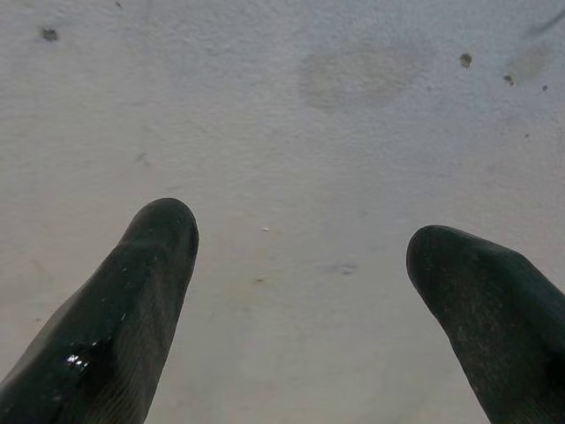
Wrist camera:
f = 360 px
Please tell me the depth of the surface at [50, 157] as seen from the camera. Give it in inches. Digits only. 9.4
Please tell me the depth of the surface at [139, 388] as seen from the camera. Give it in inches. Digits only. 2.6
Please tell me the depth of the surface at [160, 19] as seen from the camera. Give it in inches. Digits only. 7.8
Please tell me the depth of the surface at [244, 224] as seen from the camera. Give it in inches. Digits only. 11.0
Please tell me the depth of the surface at [132, 407] as seen from the camera. Give it in inches. Digits only. 2.5
